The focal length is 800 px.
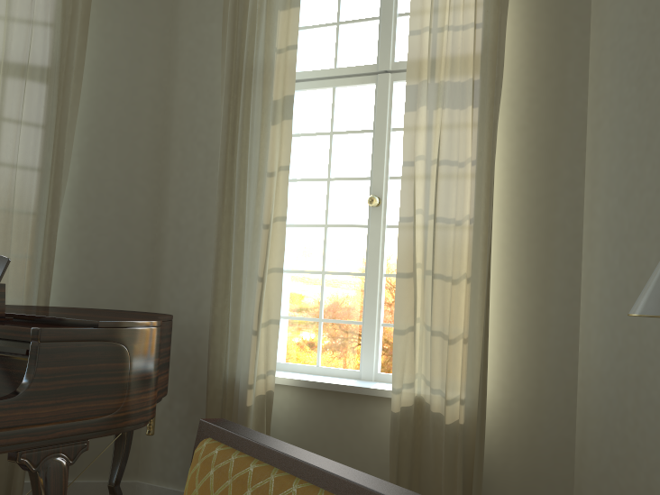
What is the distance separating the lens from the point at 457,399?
3909mm

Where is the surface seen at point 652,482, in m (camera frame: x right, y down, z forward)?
(1.31, 0.96, 3.28)

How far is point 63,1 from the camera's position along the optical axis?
4.95 m

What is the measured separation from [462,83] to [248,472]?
3142mm

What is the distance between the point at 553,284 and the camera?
155 inches

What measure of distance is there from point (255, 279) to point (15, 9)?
7.29ft

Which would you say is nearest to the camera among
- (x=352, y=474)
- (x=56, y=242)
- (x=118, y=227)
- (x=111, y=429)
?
(x=352, y=474)

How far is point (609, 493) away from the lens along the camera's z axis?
3.54 m

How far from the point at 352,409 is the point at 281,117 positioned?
1.68 m

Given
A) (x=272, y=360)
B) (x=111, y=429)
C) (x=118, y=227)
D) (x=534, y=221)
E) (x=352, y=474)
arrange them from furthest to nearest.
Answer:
1. (x=118, y=227)
2. (x=272, y=360)
3. (x=534, y=221)
4. (x=111, y=429)
5. (x=352, y=474)

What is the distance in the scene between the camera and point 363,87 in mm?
4891

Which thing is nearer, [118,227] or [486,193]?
[486,193]

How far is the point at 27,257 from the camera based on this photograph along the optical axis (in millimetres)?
4838

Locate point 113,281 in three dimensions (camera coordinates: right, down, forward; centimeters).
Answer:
(-138, 22, 509)

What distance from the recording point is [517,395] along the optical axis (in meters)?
3.97

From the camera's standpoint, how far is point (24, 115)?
4829mm

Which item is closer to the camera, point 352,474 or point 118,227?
point 352,474

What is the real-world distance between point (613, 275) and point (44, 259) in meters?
3.22

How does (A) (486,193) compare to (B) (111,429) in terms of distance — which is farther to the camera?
(A) (486,193)

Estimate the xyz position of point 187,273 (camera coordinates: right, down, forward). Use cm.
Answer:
(-89, 16, 502)

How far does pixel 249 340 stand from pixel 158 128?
1.65m

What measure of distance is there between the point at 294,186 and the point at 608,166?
2.03 metres

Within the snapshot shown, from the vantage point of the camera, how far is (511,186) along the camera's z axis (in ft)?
13.4
